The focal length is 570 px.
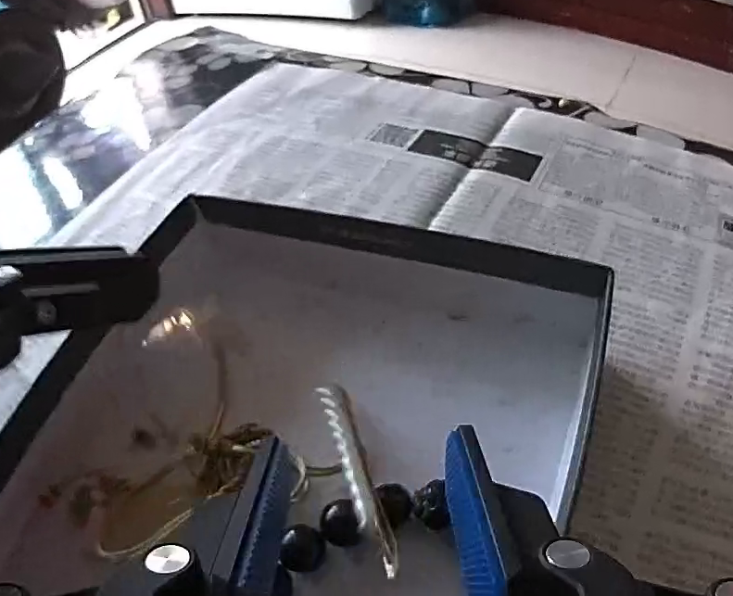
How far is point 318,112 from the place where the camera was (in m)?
0.338

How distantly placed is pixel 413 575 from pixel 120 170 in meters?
0.295

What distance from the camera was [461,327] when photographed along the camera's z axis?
20.9cm

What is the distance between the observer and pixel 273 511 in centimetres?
9.2

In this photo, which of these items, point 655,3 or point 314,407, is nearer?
point 314,407

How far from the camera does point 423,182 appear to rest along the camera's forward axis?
276mm

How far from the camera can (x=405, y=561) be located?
0.506 feet

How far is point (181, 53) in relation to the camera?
45.1 cm

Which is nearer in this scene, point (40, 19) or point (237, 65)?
point (237, 65)

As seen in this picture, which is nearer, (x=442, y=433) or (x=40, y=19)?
(x=442, y=433)

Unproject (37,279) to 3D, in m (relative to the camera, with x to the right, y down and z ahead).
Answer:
(-0.077, -0.005, 0.118)

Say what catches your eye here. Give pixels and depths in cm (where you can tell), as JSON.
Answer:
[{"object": "gold necklace", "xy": [187, 467]}, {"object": "pearl hair clip", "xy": [354, 458], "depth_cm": 17.5}]

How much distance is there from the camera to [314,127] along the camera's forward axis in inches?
12.85

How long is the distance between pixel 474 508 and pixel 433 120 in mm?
264

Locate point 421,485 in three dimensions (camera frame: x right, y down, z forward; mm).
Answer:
(17, 58, 171)

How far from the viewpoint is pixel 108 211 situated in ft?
0.991

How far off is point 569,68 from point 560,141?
44.59 inches

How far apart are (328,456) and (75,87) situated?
187.4 cm
